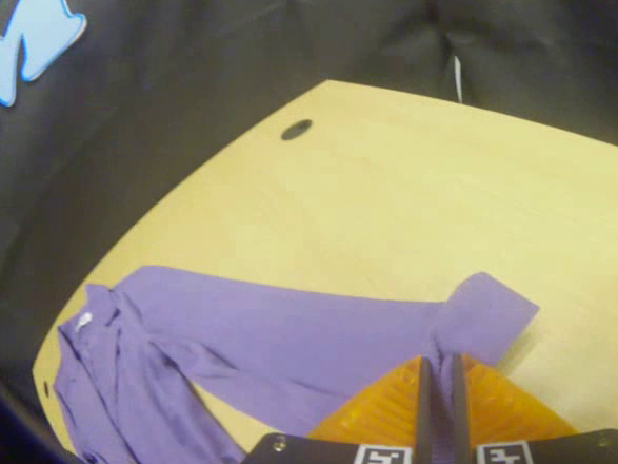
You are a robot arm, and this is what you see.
Operator: Estimate the camera's range to pixel [356, 344]. Measure in millimeters.
Robot: It's about 202mm away.
Operator: Find the distance between pixel [509, 397] and the camera. Measure in millimeters.
Robot: Looks like 91mm.
Operator: camera-to-pixel [353, 128] minus camera-to-pixel [367, 151]? Measure in millimeters.
Robot: The gap is 56mm.
